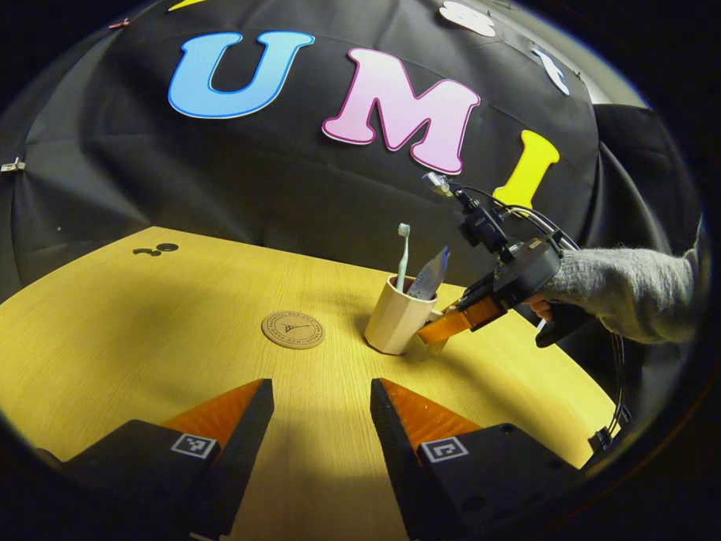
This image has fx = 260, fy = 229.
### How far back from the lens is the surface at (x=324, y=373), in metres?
Around 0.282 m.

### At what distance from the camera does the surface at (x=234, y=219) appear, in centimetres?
The depth is 57.4 cm.

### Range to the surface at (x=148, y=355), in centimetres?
I'd say 19.6 cm.

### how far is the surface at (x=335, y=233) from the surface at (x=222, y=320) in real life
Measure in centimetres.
approx 39.2 cm

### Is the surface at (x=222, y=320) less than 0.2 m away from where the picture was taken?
No

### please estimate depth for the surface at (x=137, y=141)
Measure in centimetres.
Estimated at 35.1 cm.

